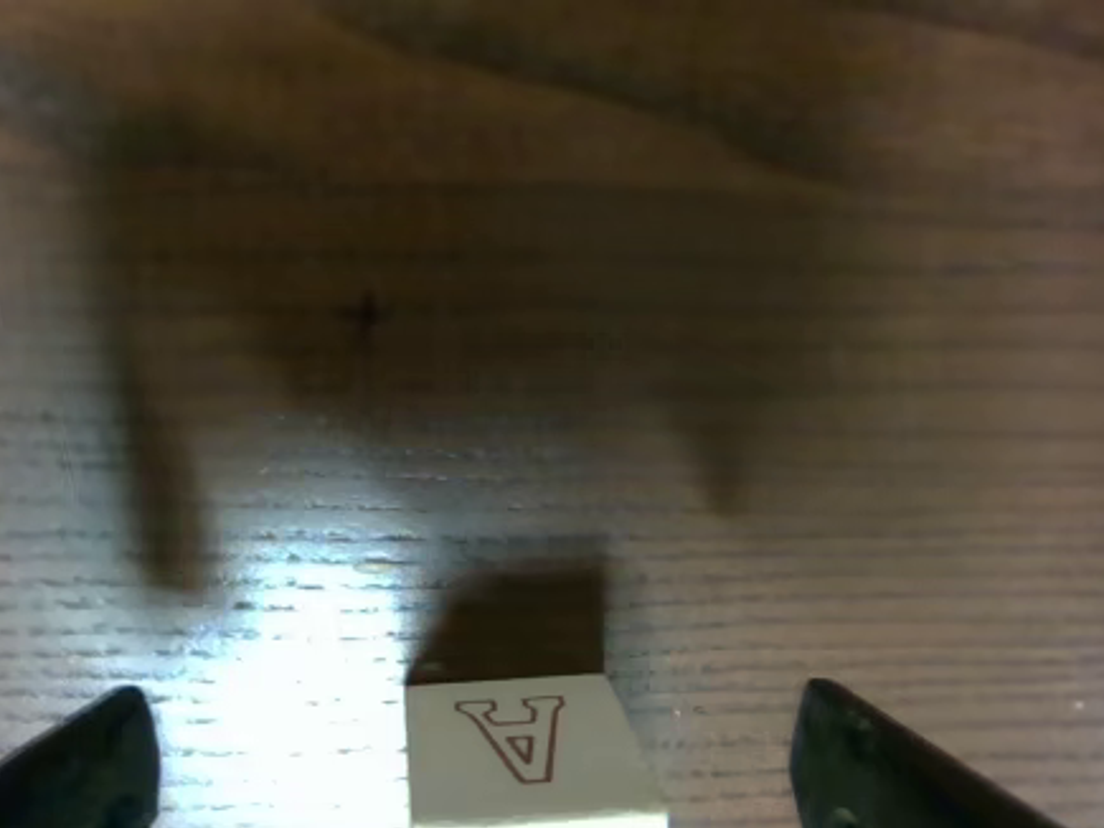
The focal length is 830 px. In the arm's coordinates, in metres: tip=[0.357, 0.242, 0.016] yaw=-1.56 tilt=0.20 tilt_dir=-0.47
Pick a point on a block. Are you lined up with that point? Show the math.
Block: pixel (536, 803)
Where the gripper would land: (441, 646)
Gap right in the image ≈ 0.009 m
Gap up in the image ≈ -0.007 m
Image right, in the arm's axes = (cos(yaw), sin(yaw)) = (cos(-1.56), sin(-1.56)) = (0.011, -1.000)
Image up, in the arm's axes = (-sin(yaw), cos(yaw)) = (1.000, 0.011)
Move = gap right · image right + gap up · image up = 0.009 · (0.011, -1.000) + (-0.007) · (1.000, 0.011) = (-0.007, -0.009) m
Goal = tip + move = (0.357, 0.242) + (-0.007, -0.009) = (0.350, 0.233) m
Length of the move = √((-0.007)² + (-0.009)²) = 0.011 m
Lined up (within 0.02 m)? 0.011 < 0.02, so yes
